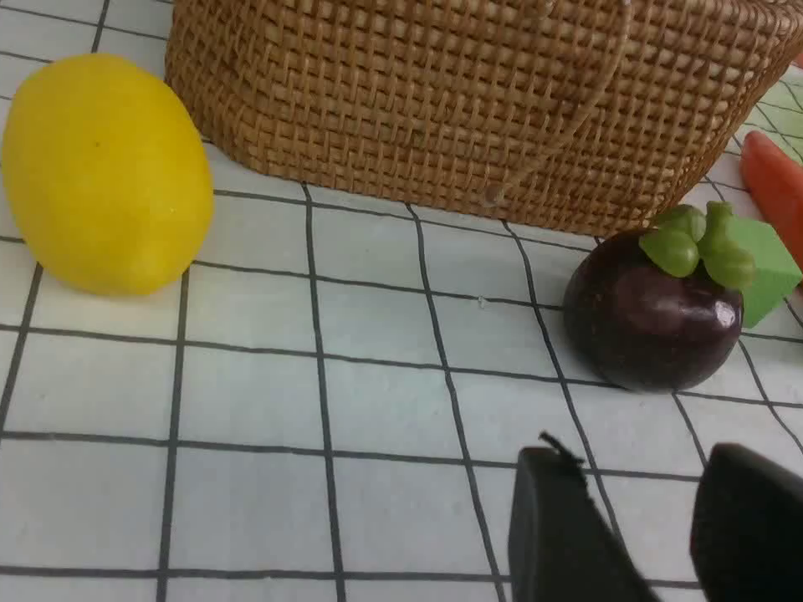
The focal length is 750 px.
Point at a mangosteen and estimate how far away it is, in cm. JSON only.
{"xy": [651, 295], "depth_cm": 26.6}
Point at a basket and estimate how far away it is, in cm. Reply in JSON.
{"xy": [547, 114], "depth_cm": 30.0}
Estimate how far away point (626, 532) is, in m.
0.255
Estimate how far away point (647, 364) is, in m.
0.276
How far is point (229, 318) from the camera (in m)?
0.272
